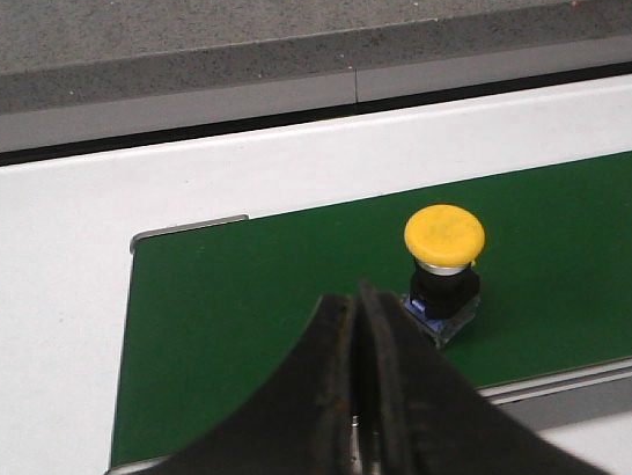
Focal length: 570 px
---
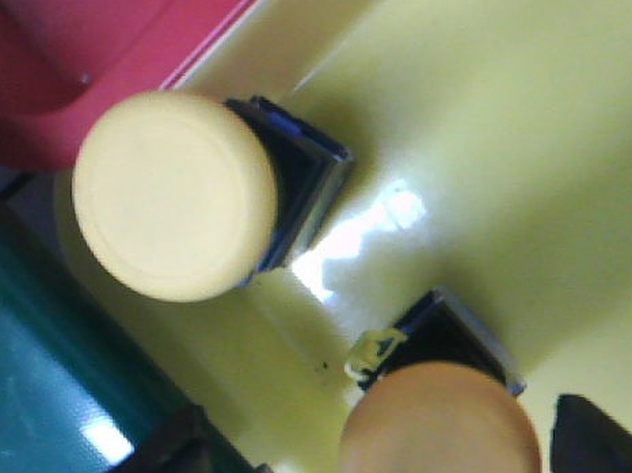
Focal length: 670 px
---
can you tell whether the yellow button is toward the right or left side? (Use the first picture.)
Right
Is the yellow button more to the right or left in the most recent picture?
Left
